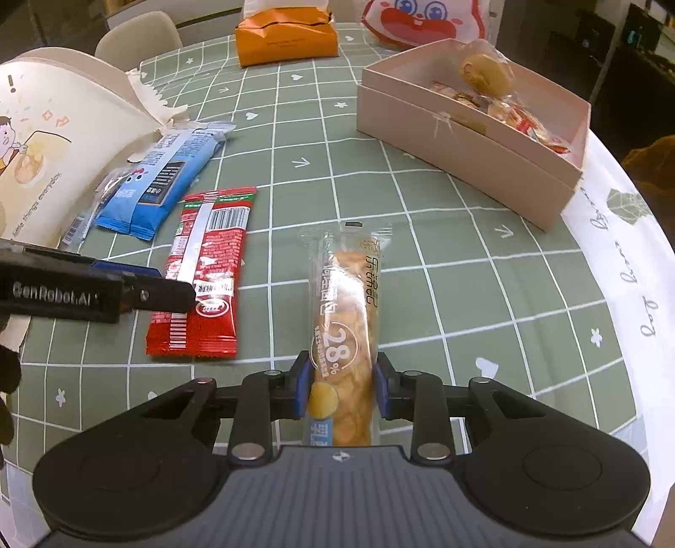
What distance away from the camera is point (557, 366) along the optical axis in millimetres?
159

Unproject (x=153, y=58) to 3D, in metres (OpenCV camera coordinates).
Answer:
(-0.362, -0.438, 0.403)

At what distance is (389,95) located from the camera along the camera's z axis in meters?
0.225

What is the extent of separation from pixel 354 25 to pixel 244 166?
439 mm

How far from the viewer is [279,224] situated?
22.0 cm

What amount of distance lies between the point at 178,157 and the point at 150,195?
0.158 ft

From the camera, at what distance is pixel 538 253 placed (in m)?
0.202

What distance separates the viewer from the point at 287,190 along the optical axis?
0.776 ft

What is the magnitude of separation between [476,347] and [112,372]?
0.235 metres

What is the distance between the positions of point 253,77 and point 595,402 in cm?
51.0

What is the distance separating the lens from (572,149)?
24.8cm

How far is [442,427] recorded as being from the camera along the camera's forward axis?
0.063 metres

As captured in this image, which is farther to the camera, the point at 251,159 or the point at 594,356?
the point at 251,159

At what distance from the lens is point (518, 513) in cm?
3.6

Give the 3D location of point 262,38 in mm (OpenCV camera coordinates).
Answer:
(-114, -361, 342)

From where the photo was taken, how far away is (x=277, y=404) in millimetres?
87

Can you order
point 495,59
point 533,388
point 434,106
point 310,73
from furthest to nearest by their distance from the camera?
point 310,73 → point 495,59 → point 434,106 → point 533,388

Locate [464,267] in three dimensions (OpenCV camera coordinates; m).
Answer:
(0.082, -0.012, 0.198)

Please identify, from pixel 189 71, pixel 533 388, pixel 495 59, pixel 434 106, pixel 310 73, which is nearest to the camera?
pixel 533 388

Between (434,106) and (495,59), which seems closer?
(434,106)

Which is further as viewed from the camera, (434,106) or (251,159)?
(251,159)

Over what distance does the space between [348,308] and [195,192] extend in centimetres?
19.5
